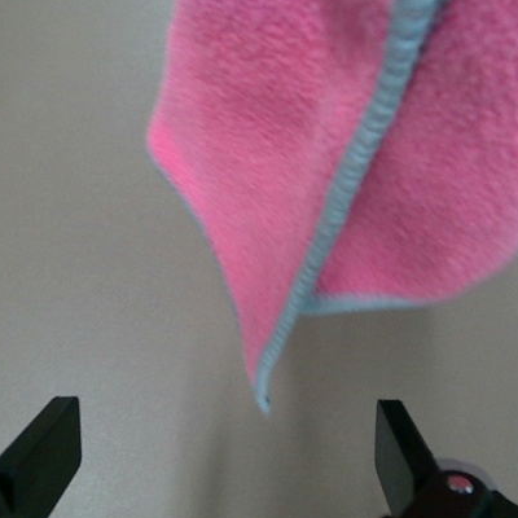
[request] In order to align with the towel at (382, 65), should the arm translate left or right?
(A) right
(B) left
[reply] A
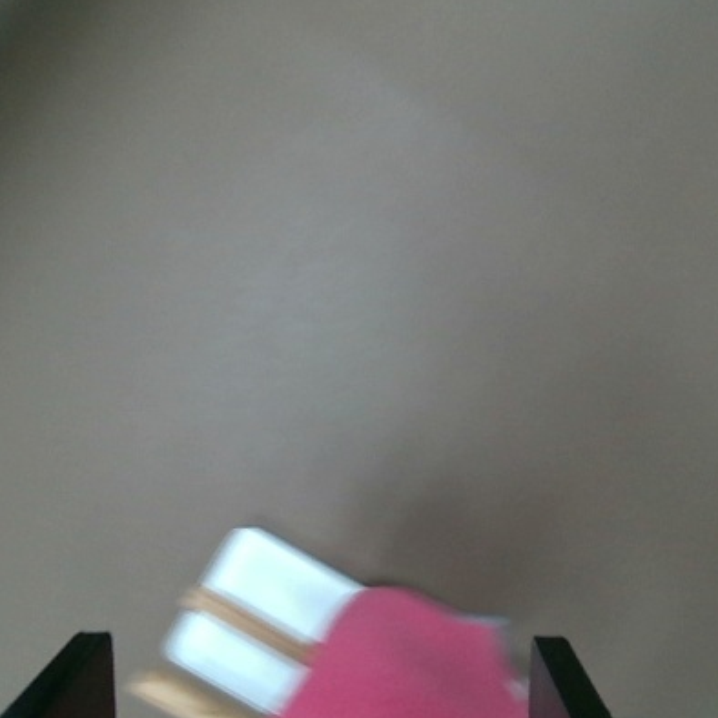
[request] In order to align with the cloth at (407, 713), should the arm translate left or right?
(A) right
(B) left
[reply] A
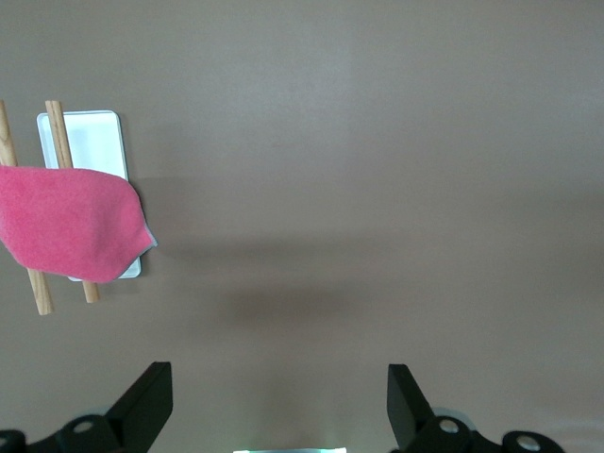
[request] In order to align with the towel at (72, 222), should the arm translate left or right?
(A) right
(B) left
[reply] B
